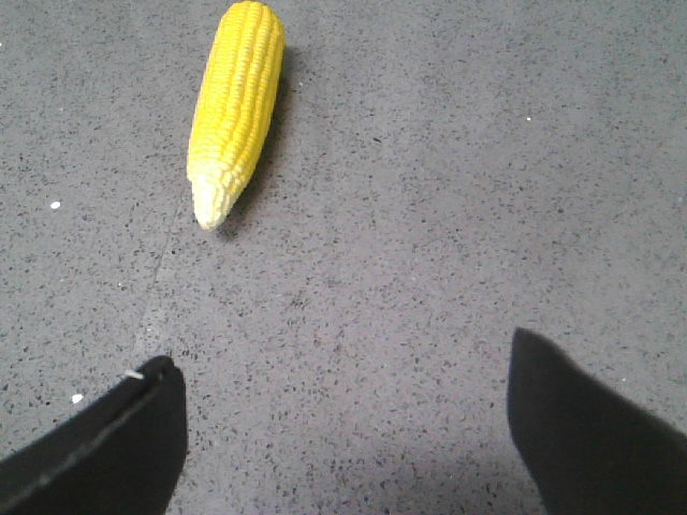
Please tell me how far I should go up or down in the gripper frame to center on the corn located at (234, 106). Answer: The corn located at (234, 106) is 0.037 m up.
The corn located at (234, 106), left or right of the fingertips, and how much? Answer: Something like 0.069 m left.
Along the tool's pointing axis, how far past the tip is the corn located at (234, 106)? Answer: Looks like 0.232 m.
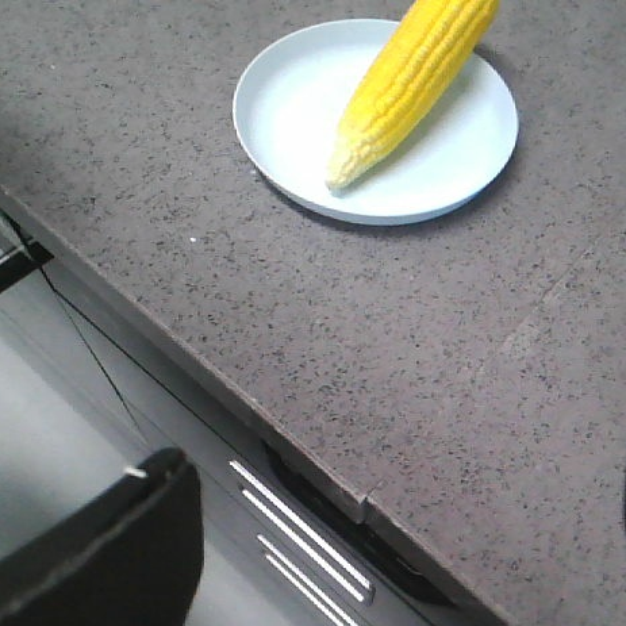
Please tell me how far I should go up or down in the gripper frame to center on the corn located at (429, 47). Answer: The corn located at (429, 47) is 0.077 m up.
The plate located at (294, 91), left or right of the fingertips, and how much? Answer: Something like 0.083 m left.
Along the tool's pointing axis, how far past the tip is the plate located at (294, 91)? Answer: Looks like 0.387 m.
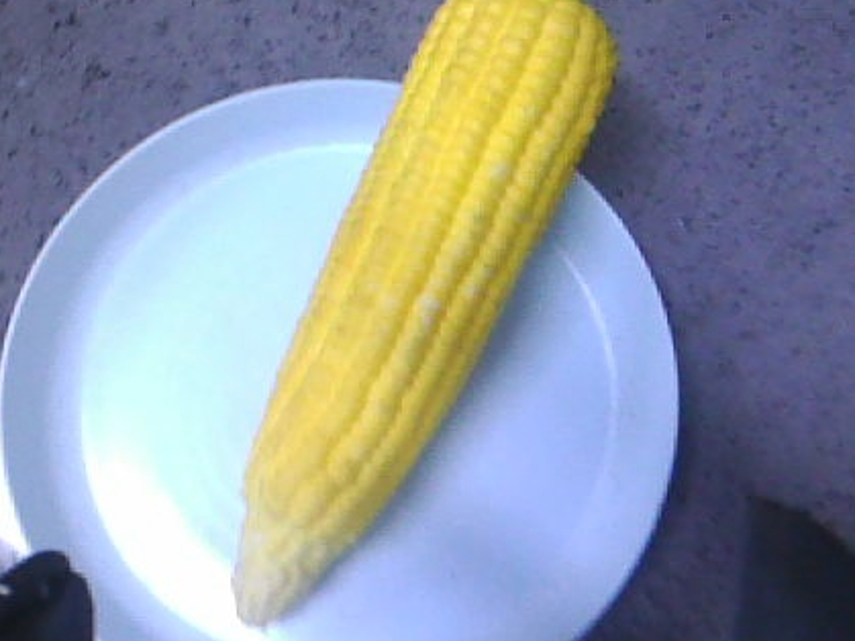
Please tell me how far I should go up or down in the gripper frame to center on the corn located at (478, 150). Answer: The corn located at (478, 150) is 0.030 m up.
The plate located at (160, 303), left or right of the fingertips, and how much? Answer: Something like 0.076 m left.
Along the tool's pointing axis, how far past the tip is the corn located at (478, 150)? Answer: Looks like 0.142 m.
